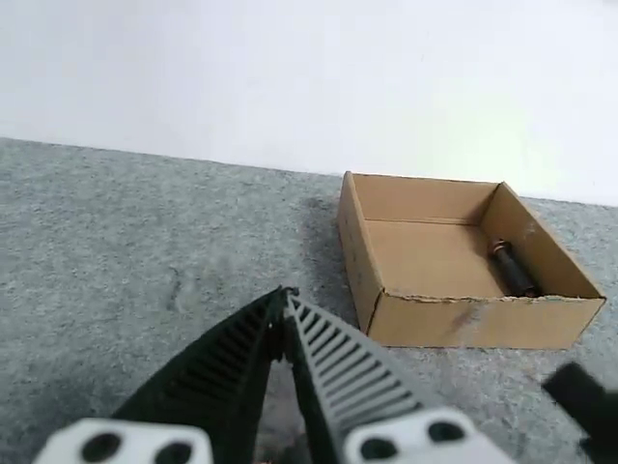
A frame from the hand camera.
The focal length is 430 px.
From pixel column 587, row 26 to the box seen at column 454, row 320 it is 30.8 cm.
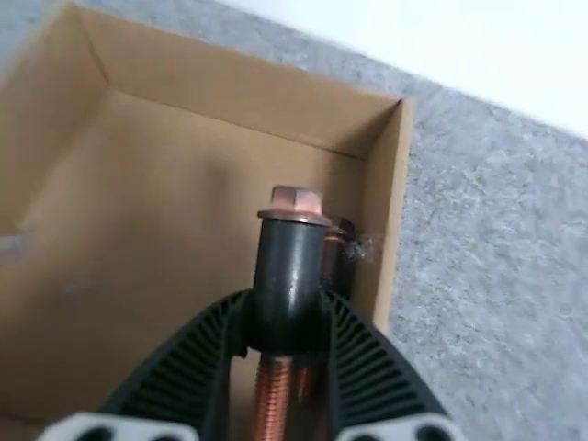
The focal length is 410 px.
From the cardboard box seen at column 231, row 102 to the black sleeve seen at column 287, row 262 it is 11.4 cm.
